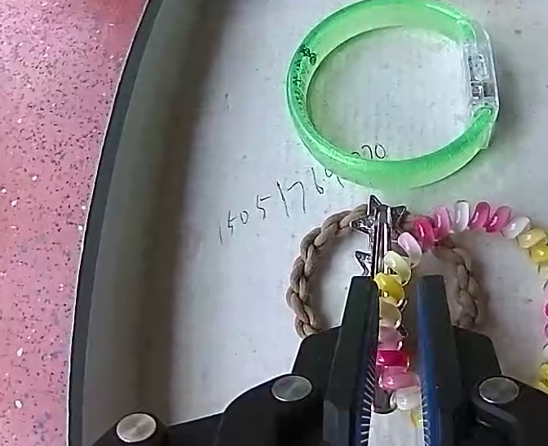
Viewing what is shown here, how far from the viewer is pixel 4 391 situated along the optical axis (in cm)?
18.5

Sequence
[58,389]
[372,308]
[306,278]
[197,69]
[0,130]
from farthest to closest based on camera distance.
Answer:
[0,130], [197,69], [58,389], [306,278], [372,308]

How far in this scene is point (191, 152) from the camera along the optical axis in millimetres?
188

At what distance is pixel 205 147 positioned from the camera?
18.7 cm

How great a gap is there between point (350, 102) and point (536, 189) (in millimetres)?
73

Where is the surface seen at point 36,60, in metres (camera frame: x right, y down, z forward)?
(-0.133, -0.080, 0.240)

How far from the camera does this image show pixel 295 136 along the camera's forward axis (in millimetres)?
178

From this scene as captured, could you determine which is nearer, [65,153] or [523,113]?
[523,113]

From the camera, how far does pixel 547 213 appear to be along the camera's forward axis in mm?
145

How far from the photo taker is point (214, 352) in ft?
0.534

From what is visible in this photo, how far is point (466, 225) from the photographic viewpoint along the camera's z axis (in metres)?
0.146

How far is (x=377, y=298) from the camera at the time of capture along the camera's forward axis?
0.378 feet

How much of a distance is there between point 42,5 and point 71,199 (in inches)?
5.37

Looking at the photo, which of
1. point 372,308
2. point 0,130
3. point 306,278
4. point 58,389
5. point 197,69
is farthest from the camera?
point 0,130

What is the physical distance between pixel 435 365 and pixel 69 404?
106mm

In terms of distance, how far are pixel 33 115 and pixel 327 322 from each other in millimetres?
174

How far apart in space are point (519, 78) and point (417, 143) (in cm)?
4.7

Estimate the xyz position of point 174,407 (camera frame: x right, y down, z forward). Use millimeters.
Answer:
(-36, 62, 161)

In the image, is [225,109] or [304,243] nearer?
[304,243]

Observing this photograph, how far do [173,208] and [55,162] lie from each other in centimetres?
7.3

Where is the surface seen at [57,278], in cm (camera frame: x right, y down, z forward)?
(-9.0, 2.4, 19.3)

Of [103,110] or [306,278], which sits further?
[103,110]

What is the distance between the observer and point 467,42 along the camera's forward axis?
0.161m
